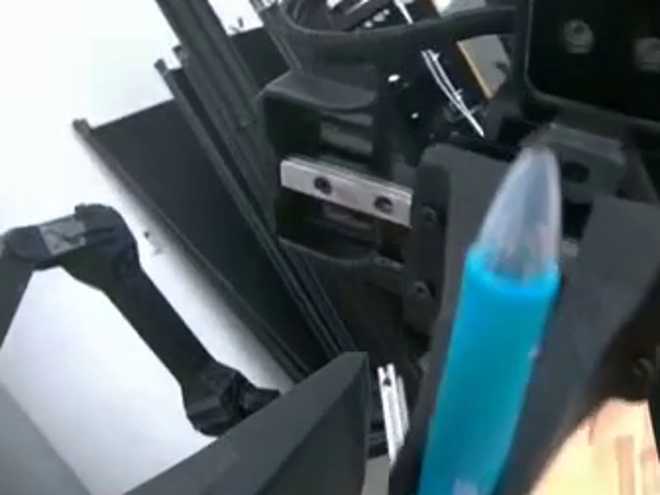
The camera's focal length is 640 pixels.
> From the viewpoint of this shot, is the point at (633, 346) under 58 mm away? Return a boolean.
False
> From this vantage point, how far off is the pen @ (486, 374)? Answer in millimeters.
It's about 92 mm away.
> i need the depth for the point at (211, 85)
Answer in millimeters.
Around 656 mm.
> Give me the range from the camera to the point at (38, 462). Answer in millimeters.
Roughly 3948 mm from the viewpoint.
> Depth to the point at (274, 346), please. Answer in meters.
Roughly 3.358 m.
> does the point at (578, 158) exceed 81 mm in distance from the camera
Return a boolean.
True
